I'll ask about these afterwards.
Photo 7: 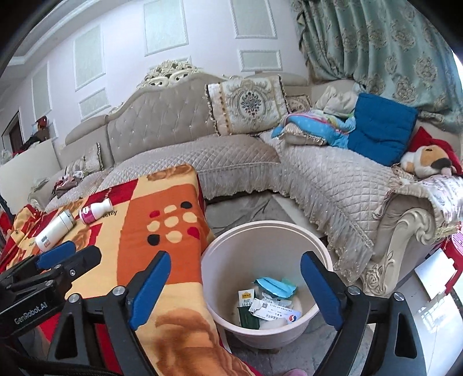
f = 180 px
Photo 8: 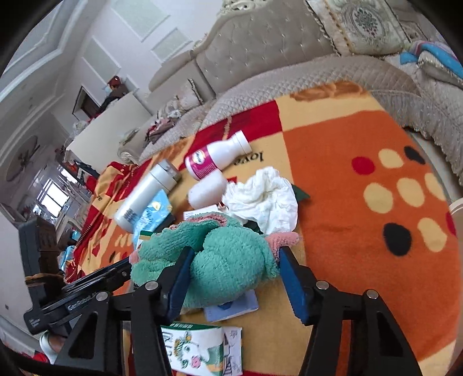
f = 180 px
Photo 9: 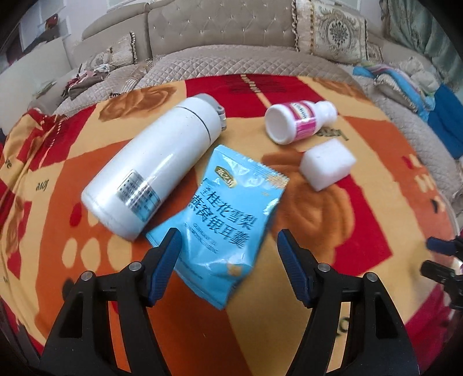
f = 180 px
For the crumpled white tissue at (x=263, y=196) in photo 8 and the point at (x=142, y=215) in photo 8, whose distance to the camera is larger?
Farther: the point at (x=142, y=215) in photo 8
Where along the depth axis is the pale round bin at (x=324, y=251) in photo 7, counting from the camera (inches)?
The camera is 12.1 inches from the pale round bin at (x=324, y=251) in photo 7.
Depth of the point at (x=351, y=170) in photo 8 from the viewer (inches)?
6.5 inches from the camera.
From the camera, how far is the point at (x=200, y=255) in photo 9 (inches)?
It's roughly 4.6 inches from the lens.
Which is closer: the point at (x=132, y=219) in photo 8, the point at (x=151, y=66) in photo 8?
The point at (x=132, y=219) in photo 8 is nearer.
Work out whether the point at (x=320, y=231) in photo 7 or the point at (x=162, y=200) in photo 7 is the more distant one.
The more distant is the point at (x=320, y=231) in photo 7.
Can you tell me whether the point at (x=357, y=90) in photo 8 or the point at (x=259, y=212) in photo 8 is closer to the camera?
Should be the point at (x=259, y=212) in photo 8.
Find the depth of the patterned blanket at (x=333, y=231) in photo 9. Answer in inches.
Looks like 5.8 inches.
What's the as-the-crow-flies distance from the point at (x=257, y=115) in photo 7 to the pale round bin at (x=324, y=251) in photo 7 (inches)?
They're about 54.2 inches apart.
